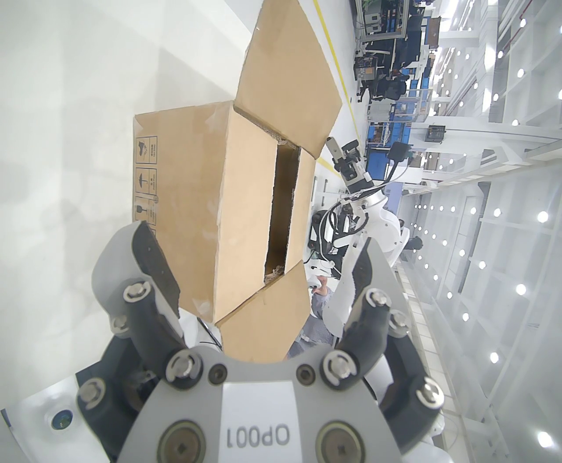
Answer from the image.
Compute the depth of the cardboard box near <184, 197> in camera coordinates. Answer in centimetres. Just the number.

23.5

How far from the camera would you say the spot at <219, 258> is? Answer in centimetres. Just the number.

22.2

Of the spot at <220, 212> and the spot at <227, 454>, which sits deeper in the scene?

spot at <220, 212>

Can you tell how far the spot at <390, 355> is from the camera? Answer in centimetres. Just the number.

7.9

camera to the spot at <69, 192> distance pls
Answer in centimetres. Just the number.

22.3

